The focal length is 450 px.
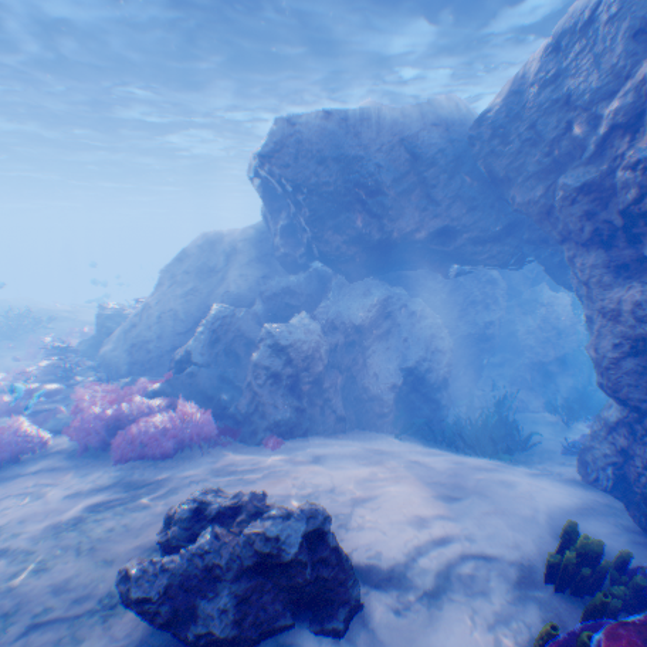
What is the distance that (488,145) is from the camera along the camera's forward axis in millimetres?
9004

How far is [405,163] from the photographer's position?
9688mm

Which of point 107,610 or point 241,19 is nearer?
point 107,610

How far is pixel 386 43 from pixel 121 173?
30.5 m

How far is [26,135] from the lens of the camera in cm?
2707

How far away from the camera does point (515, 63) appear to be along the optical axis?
17.2m

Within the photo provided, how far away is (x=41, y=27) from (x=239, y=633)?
58.6 ft

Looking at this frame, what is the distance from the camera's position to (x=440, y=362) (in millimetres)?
12006

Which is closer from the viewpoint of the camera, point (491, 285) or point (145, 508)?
point (145, 508)

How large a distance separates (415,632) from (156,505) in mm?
3759

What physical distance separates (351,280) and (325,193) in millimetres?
2457

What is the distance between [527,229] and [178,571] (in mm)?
9634

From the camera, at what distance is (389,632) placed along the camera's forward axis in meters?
4.32

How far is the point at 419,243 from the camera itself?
1080 centimetres

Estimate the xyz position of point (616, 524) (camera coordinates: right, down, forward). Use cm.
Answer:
(432, 295, 645)

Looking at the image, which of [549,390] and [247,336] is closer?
[247,336]

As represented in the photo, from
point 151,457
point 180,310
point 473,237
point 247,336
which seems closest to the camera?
point 151,457

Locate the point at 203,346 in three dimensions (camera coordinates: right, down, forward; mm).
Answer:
(-2730, 525, 10728)

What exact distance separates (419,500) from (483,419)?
5627 millimetres

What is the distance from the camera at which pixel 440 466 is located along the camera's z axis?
7.53 m

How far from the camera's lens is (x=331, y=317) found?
11.1 m

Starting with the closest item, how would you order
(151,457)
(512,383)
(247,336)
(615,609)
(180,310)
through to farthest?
1. (615,609)
2. (151,457)
3. (247,336)
4. (180,310)
5. (512,383)

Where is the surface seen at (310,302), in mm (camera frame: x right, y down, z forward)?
(-320, -565, 12139)
